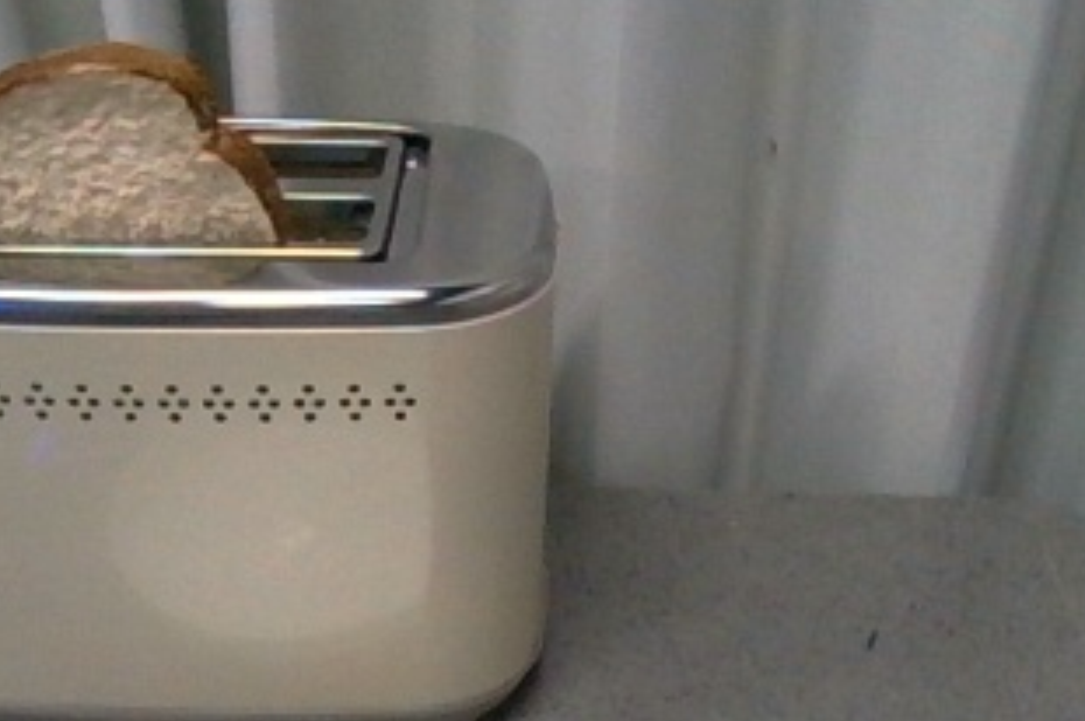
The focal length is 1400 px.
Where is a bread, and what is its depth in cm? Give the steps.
Pixel: (85, 145)
Edges: (103, 239), (109, 43)
Size in pixels = sqrt((109 - 103)^2 + (239 - 43)^2) = 196 px
Physical size ≈ 6.0 cm
Distance from the camera = focal length * physical size / size in pixels = 1400 * 6.0 / 196 = 42.9 cm
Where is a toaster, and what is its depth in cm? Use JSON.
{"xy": [155, 495], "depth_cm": 43.8}
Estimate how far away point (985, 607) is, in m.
0.576
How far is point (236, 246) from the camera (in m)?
0.422
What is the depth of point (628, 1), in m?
0.544
